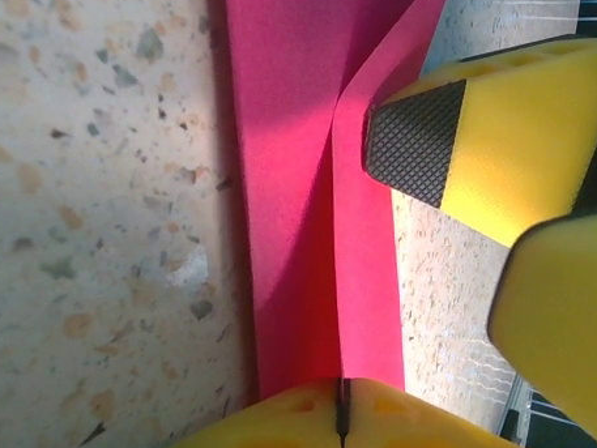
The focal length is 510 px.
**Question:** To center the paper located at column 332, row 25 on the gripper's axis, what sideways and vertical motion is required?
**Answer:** 0.3 centimetres to the left; 6.3 centimetres up

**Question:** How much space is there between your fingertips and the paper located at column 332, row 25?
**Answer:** 6.8 centimetres

